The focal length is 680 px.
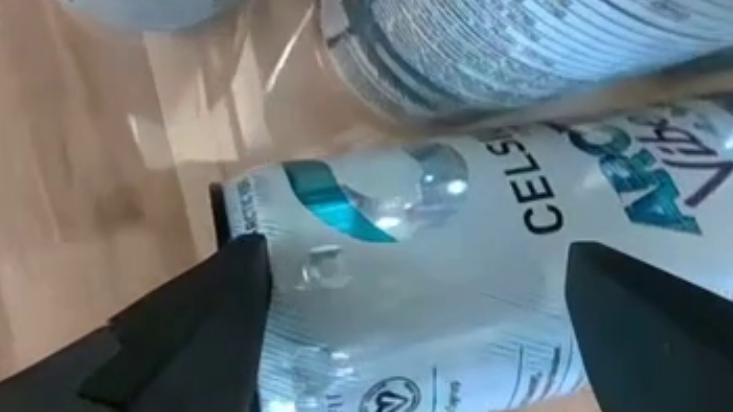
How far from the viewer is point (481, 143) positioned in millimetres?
128

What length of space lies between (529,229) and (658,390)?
43mm

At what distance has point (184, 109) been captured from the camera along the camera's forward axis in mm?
149

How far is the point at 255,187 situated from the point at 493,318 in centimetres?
4.7

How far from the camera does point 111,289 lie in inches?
5.79

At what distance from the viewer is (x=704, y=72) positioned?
170 mm

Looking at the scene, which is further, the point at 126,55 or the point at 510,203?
the point at 126,55

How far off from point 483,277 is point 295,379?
0.035 m

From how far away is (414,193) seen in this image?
11.9 cm

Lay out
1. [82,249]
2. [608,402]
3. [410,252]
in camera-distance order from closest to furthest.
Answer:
[608,402] → [410,252] → [82,249]

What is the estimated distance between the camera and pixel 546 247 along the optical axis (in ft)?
0.393

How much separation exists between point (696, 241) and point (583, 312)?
0.038 meters

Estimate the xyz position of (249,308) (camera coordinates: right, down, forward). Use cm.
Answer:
(-1.6, 1.4, 9.4)

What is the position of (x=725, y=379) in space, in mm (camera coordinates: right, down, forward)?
(36, 17, 69)

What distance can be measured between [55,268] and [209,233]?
0.033m

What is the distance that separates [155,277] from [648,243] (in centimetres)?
10.1

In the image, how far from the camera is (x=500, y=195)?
0.396ft

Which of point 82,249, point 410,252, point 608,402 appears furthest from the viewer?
point 82,249

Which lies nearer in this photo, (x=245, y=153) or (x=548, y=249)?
(x=548, y=249)

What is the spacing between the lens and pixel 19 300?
0.468 feet

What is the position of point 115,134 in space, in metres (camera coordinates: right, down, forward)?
(-0.054, -0.015, 0.146)

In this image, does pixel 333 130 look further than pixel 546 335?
Yes

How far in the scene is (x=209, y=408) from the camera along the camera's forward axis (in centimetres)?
8.1
